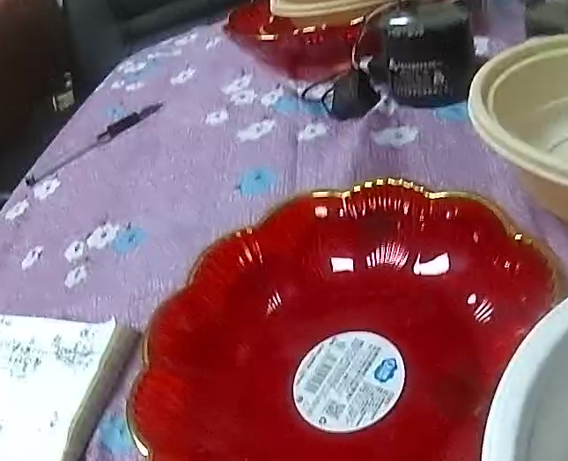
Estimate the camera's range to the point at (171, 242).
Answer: 12.1 in.
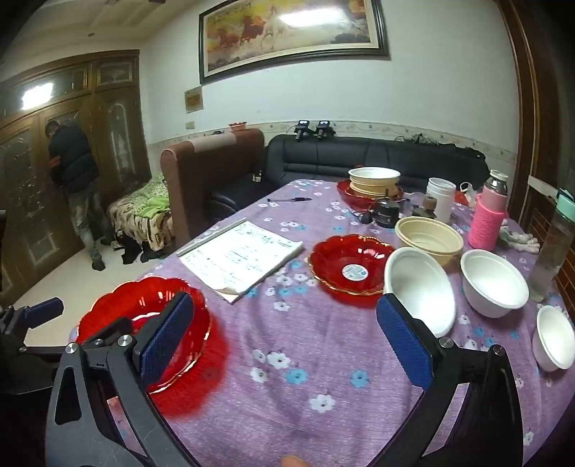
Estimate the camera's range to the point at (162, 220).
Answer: 56.2 in.
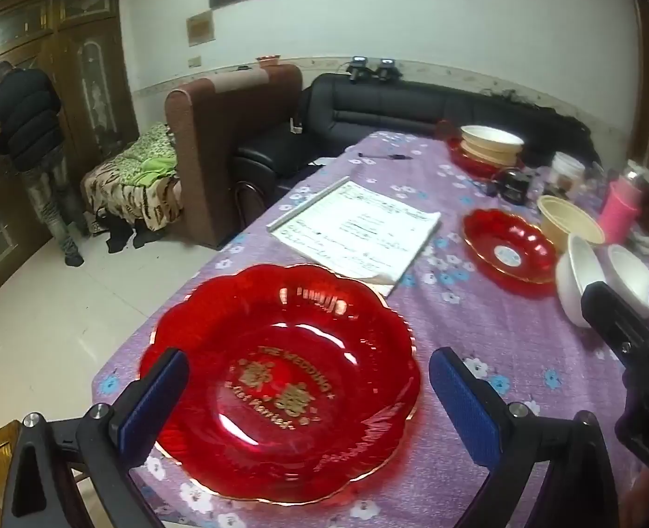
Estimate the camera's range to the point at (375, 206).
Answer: 16.6 in.
